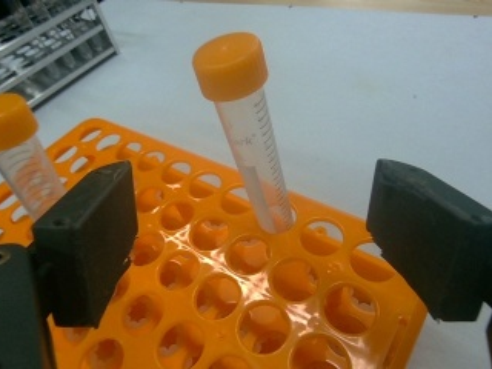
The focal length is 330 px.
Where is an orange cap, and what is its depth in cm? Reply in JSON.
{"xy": [229, 66], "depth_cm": 9.0}
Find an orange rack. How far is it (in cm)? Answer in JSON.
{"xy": [239, 295], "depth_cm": 13.2}
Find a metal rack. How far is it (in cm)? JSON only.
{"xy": [13, 59], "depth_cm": 36.9}
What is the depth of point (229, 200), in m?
0.17
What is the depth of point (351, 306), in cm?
12.5
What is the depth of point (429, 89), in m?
0.26
